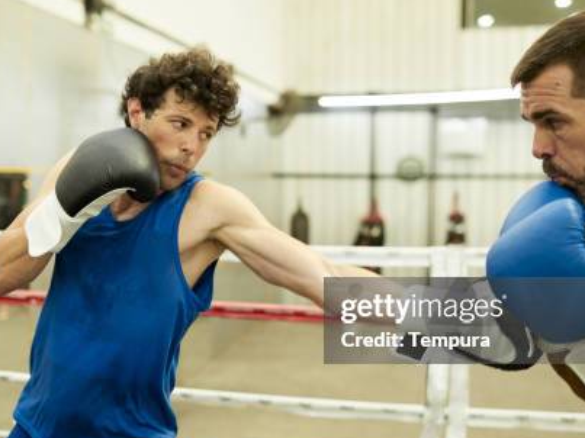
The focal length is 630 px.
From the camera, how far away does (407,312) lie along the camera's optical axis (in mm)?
1362

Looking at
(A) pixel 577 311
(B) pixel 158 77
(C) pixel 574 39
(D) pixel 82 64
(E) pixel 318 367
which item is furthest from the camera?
(E) pixel 318 367

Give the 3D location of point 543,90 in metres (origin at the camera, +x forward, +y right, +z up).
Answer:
(1.07, 0.41, 0.21)

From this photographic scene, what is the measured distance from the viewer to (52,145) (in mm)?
3131

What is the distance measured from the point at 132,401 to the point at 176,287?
0.24m

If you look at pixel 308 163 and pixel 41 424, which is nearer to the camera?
pixel 41 424

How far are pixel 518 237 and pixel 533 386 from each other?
427 cm

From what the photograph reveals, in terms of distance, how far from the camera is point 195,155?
1261mm

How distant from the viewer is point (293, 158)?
7.87m

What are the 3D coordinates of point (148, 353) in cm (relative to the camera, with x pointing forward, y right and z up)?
(119, -28, -26)

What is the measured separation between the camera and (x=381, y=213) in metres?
7.65

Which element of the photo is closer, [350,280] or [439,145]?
[350,280]

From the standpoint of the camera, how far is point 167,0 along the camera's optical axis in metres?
4.32

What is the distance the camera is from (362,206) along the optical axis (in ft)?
25.4

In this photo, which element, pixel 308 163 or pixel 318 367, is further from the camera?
pixel 308 163

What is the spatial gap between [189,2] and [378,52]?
3.44 m

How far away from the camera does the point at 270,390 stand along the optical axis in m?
4.49

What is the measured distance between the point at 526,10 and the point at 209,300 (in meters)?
7.13

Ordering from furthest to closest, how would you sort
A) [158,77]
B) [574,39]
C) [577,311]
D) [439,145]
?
[439,145], [158,77], [574,39], [577,311]

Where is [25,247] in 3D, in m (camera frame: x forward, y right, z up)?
(1.17, -0.51, -0.05)

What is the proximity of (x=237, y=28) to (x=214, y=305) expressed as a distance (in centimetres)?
437

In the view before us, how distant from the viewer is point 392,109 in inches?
302

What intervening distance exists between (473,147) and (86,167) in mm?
6696
